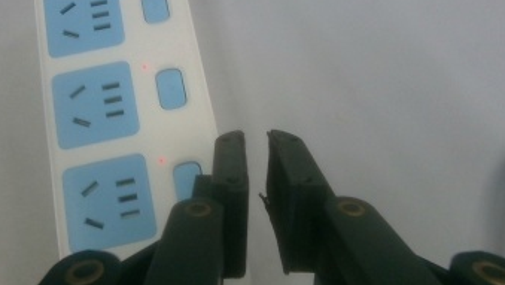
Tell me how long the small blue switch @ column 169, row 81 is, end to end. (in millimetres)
17 millimetres
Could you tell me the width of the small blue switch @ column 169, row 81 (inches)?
0.4 inches
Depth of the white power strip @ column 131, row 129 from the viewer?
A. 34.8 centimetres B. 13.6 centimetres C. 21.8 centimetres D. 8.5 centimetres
B
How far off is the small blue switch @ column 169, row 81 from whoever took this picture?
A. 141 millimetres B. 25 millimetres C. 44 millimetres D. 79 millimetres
A
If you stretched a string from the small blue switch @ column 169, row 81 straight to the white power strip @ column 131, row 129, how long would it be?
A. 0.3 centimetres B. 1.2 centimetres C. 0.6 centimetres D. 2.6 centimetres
D
